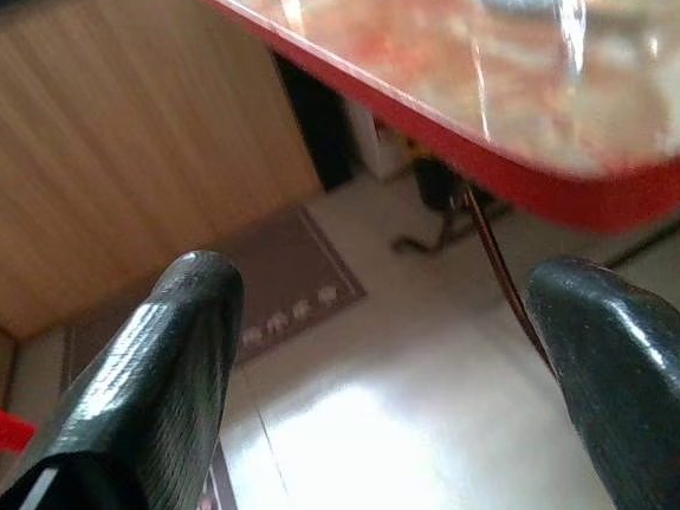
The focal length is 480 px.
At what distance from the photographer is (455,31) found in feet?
0.831

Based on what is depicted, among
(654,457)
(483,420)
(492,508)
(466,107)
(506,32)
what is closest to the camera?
(654,457)

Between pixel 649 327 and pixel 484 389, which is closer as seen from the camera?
pixel 649 327

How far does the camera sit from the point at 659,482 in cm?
6.4

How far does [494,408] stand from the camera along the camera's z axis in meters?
0.896

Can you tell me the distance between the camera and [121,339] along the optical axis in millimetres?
71

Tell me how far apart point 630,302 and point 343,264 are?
1.253 metres

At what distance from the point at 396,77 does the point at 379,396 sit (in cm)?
84.8

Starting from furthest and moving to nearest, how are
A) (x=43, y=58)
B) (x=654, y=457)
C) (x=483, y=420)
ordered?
1. (x=43, y=58)
2. (x=483, y=420)
3. (x=654, y=457)

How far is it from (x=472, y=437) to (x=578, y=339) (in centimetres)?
87.1

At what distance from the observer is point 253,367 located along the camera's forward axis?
1151 mm

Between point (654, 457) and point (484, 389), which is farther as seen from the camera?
point (484, 389)

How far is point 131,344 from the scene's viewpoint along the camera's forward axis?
2.71 inches

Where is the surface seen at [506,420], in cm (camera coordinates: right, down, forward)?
(30.7, 30.3, 87.2)

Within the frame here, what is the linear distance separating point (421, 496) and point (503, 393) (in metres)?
0.245

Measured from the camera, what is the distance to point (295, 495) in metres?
0.893

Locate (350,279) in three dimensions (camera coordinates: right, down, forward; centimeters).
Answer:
(3.1, 6.5, 127.4)

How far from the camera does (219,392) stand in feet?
0.284

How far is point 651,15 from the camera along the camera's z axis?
206 mm

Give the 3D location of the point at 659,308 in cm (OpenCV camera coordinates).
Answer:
(4.9, 0.8, 7.1)

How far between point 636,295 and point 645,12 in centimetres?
20.0

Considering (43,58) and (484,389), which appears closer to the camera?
(484,389)
